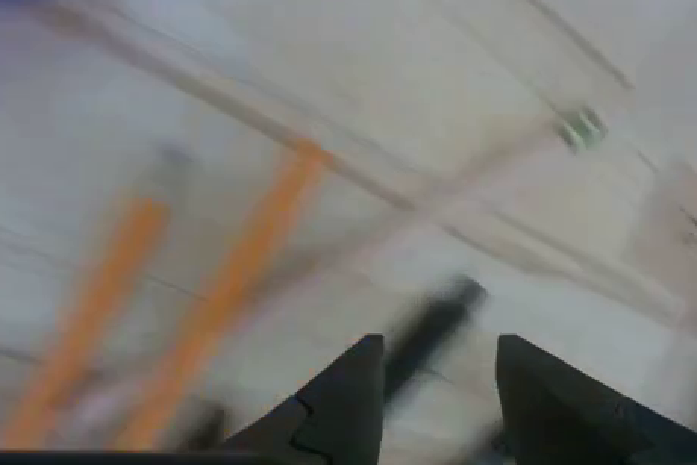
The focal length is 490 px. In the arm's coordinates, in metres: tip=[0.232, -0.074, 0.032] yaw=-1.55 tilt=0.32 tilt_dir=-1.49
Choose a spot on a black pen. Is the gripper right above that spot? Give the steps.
Black pen: pixel (425, 337)
Going straight down, the gripper lands at: (381, 277)
Gap right in the image ≈ 0.015 m
Gap up in the image ≈ -0.021 m
Image right, in the arm's axes = (cos(yaw), sin(yaw)) = (cos(-1.55), sin(-1.55)) = (0.021, -1.000)
Image up, in the arm's axes = (-sin(yaw), cos(yaw)) = (1.000, 0.021)
Move = gap right * image right + gap up * image up = 0.015 * (0.021, -1.000) + (-0.021) * (1.000, 0.021) = (-0.021, -0.015) m
New position = tip + move = (0.232, -0.074) + (-0.021, -0.015) = (0.211, -0.089) m
Length of the move = sqrt((-0.021)^2 + (-0.015)^2) = 0.026 m
Lined up (within 0.02 m)? 0.026 >= 0.02, so no
